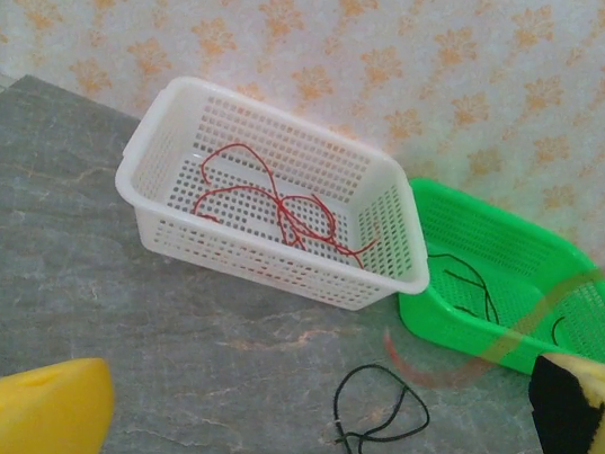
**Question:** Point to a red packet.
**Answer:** not in frame

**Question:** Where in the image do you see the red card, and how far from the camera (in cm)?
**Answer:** red card not found

